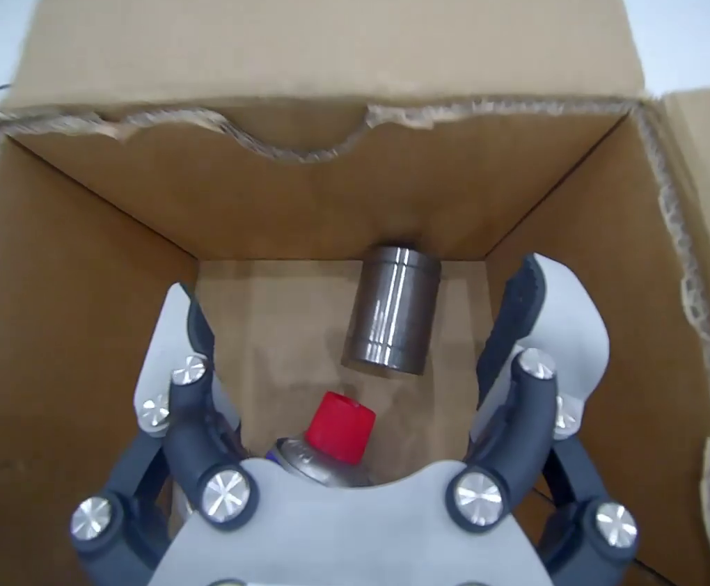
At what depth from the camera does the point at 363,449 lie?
0.619 feet

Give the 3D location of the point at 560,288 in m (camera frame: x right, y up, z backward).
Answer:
(0.055, 0.001, -0.086)

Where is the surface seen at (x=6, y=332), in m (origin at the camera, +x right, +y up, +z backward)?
(-0.128, -0.015, -0.119)

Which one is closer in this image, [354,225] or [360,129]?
[360,129]

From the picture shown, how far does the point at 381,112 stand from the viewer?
0.352ft

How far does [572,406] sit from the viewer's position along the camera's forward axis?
0.076 metres

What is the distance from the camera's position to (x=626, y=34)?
0.097 meters

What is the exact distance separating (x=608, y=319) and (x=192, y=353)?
14.7cm

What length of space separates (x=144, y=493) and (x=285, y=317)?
0.170 m

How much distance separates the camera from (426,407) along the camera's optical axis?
0.741 ft

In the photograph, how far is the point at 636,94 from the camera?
9.4 centimetres

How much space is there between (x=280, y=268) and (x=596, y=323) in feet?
0.685

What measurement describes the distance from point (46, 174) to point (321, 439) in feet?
0.574

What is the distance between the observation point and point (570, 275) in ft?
0.296

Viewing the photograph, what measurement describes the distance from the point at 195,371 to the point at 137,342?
132 mm

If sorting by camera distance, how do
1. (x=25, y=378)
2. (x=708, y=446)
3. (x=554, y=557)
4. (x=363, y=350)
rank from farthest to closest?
(x=363, y=350)
(x=25, y=378)
(x=708, y=446)
(x=554, y=557)

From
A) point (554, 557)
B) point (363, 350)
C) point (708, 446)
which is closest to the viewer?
point (554, 557)

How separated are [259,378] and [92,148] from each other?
0.165 metres

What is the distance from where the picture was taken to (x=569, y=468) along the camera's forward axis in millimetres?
75

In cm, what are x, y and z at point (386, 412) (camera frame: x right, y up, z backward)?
(2.0, -8.0, -22.7)

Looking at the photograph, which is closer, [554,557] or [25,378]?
[554,557]

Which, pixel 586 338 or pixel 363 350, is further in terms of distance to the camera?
pixel 363 350

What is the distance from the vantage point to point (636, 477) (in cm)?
11.9
